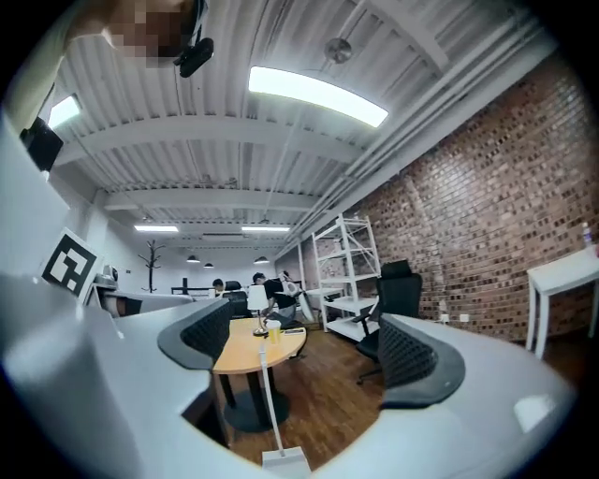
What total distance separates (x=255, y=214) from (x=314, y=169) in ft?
7.172

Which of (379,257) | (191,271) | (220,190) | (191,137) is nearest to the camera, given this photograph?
(191,137)

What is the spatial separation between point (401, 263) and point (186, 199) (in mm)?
3434

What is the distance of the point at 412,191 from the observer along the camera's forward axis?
4.968 feet

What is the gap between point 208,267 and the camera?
4573mm

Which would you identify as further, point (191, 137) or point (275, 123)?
point (275, 123)

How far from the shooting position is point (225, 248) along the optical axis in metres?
5.010

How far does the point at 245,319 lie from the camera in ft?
4.283

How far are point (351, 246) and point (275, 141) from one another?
85.21 inches

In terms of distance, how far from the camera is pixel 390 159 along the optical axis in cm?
173.2

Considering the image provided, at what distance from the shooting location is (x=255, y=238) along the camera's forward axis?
4890 mm

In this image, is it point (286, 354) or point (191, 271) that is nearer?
point (286, 354)

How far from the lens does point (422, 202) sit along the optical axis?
1.396m

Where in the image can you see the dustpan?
(282,460)

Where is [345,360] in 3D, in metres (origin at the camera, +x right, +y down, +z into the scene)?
(0.517, 1.503, 1.319)

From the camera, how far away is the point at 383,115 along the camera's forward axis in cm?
89.9

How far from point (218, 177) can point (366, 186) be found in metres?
2.600

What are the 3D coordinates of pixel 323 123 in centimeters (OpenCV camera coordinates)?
(26.4, -142.0, 150.9)
